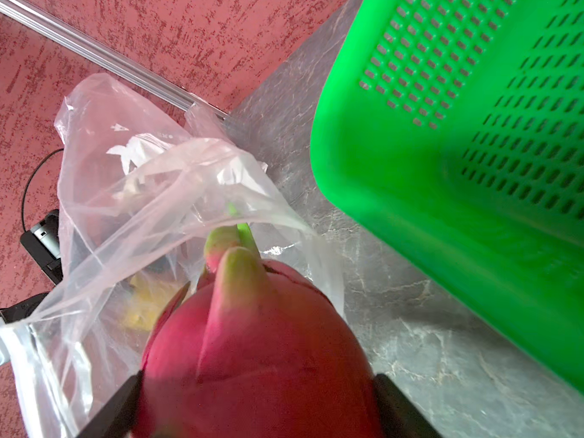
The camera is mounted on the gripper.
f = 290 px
- Quick check: fingertips to the basket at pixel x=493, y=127, along the approach axis, how far?
a: 95 millimeters b: 135 millimeters c: 67 millimeters d: 47 millimeters
- b
- Figure out if the end effector must move up or down in its own image frame to point at the basket.
a: down b: up
- b
- Which way should I jog the tool to line it up with the basket, left or right?
a: right b: left
- a
